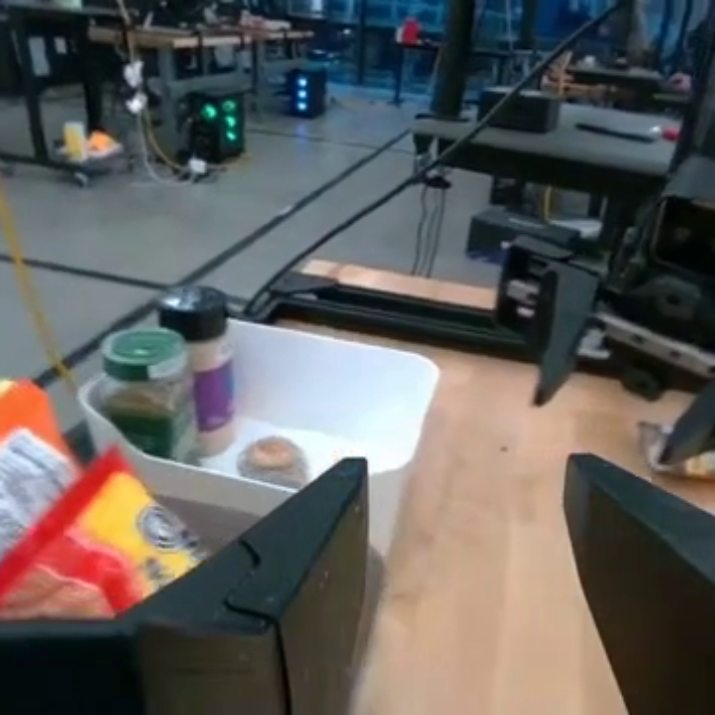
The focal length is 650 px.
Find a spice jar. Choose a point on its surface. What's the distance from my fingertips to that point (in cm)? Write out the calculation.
Where the fingertips would meet: at (462, 476), depth: about 11.0 cm
Spice jar: at (191, 306), depth: about 39.6 cm
Forward = object depth - fingertip depth = 39.6 - 11.0 = 28.6 cm
Right of the fingertips: about -14.0 cm
Down from the fingertips: about -5.4 cm
Distance = sqrt(forward^2 + right^2 + down^2) = sqrt(28.6^2 + (-14.0)^2 + (-5.4)^2) = 32.3 cm
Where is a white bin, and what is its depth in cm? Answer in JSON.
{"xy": [338, 394], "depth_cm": 46.4}
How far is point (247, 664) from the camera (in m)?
0.051
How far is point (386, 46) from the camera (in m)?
5.648
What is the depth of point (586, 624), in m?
0.356
